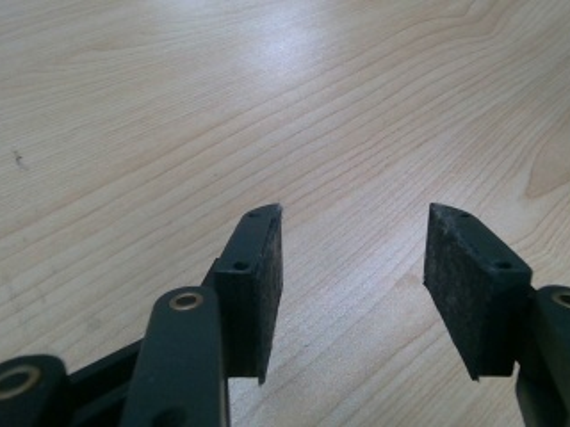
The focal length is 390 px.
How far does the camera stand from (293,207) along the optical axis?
0.585 feet

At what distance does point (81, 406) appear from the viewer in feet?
0.212

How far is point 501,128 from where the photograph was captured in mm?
203

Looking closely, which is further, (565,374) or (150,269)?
(150,269)

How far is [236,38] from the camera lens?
25.1cm

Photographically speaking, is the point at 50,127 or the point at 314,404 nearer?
the point at 314,404

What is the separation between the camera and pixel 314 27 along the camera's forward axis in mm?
257

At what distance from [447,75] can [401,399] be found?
0.614ft

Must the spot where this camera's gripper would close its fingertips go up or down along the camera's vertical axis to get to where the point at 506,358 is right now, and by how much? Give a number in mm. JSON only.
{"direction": "down", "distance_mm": 27}

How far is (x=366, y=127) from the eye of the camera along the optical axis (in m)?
0.205

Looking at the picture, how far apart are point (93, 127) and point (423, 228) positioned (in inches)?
6.86

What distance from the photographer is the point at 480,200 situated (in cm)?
17.8

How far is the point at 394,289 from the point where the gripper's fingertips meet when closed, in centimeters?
5.9

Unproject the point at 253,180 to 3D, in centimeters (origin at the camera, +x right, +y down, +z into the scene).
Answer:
(-1.5, -1.6, 18.7)

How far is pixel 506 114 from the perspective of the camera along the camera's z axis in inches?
8.23

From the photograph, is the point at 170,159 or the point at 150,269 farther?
the point at 170,159

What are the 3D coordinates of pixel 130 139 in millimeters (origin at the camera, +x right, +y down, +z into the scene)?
(-78, -38, 204)

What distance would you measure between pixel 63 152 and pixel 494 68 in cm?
25.0

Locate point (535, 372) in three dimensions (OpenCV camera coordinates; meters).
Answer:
(0.044, 0.028, 0.065)

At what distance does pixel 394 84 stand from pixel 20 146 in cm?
20.2

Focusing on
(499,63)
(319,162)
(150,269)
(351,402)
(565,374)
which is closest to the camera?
(565,374)

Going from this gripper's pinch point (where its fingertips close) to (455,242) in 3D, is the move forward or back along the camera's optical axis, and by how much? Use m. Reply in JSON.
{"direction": "back", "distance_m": 0.026}

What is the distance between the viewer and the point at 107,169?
19.3cm

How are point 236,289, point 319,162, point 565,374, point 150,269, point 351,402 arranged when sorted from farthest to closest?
1. point 319,162
2. point 150,269
3. point 351,402
4. point 236,289
5. point 565,374

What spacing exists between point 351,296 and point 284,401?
4.6 centimetres

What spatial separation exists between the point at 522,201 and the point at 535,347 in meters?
0.135

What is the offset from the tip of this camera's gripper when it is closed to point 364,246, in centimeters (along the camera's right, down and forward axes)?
(1.6, 1.2, 5.6)
